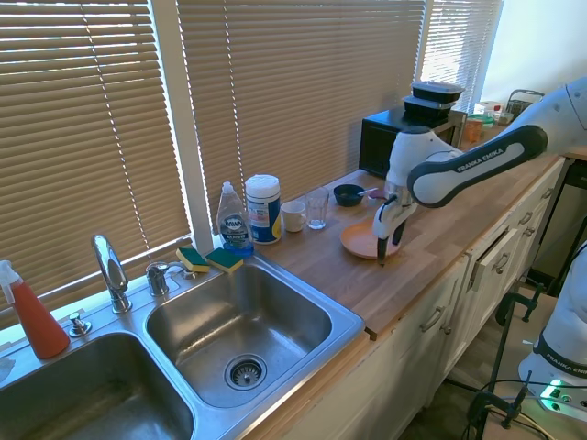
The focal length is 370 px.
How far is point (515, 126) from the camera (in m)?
0.666
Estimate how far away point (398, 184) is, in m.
0.880
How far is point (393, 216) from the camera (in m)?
0.915
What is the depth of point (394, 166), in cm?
86.9
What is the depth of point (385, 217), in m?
0.879
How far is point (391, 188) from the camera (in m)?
0.898
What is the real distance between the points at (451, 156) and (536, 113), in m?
0.176
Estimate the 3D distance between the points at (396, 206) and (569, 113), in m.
0.378
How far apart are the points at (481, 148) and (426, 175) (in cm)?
11.1
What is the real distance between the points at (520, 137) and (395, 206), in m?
0.310
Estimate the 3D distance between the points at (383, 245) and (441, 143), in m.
0.292
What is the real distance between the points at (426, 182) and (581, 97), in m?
0.280
